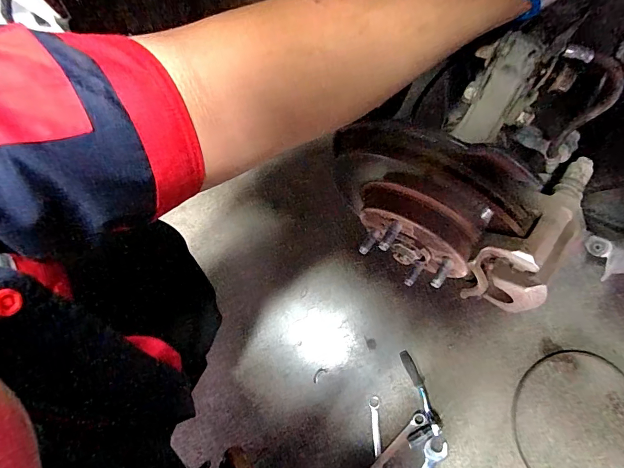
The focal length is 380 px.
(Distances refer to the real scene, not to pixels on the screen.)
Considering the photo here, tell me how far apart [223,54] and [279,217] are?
0.60m

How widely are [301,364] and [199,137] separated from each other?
0.58 m

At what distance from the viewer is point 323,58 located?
23.5 cm

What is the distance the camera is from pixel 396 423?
67.5 centimetres

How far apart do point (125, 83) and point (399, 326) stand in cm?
64.0

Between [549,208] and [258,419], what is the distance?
604mm

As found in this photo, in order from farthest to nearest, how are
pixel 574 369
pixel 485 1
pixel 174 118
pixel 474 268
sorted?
pixel 574 369
pixel 474 268
pixel 485 1
pixel 174 118

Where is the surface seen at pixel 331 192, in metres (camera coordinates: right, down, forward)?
(0.042, -0.089, 0.813)

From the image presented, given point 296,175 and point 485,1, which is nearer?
point 485,1

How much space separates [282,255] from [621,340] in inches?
26.49

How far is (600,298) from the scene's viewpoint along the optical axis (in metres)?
0.72

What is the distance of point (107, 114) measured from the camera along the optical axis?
0.672ft

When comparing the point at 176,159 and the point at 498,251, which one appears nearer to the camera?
the point at 176,159

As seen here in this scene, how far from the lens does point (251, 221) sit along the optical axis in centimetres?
82.1

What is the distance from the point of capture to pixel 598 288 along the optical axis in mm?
722

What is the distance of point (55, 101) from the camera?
192 mm

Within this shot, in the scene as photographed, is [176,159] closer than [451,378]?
Yes

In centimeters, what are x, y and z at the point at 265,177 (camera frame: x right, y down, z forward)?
(-9.9, -12.1, 82.9)

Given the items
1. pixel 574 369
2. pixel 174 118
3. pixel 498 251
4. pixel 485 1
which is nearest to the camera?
pixel 174 118

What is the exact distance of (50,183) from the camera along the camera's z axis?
19.7 cm

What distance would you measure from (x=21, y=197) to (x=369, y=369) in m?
0.64

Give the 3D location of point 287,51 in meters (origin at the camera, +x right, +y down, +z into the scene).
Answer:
(-0.014, -0.108, 0.228)

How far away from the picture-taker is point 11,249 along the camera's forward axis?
0.642 feet
